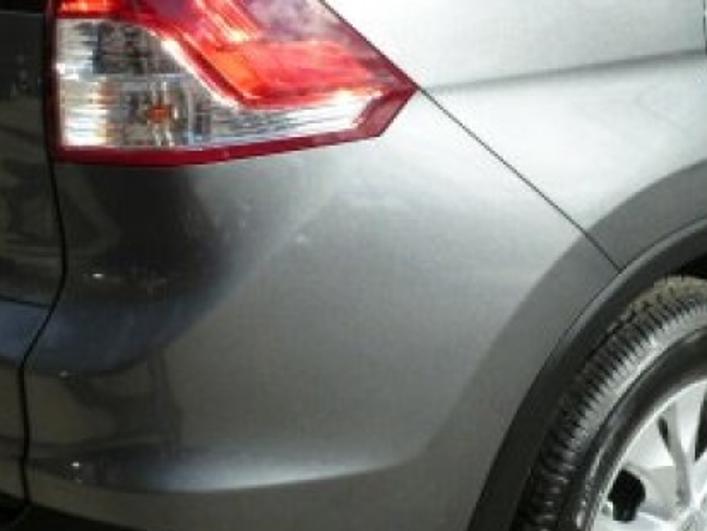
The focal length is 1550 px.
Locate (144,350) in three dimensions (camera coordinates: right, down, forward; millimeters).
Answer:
(-250, 101, 1914)

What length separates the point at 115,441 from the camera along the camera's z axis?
1.95 meters

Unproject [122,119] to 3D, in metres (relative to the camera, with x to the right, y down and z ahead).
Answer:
(-0.28, -0.18, 1.90)

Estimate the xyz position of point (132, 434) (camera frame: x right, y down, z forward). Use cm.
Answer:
(-27, 20, 195)

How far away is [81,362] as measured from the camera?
1943 mm

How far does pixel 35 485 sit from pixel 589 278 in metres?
0.78

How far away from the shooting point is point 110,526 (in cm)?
198

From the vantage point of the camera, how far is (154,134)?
1898mm

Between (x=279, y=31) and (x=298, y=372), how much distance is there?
42cm

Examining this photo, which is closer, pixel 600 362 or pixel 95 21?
pixel 95 21

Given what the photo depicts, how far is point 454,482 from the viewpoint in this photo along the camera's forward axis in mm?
2103

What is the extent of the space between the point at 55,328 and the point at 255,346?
0.25m

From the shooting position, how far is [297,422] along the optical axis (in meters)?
1.98

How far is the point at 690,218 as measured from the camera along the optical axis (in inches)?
88.8

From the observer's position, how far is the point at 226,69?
1.90 m

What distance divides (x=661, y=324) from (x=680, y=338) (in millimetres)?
38

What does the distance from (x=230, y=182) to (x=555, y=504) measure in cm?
70

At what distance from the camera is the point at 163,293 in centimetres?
192

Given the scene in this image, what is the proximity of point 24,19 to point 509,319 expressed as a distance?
73 centimetres
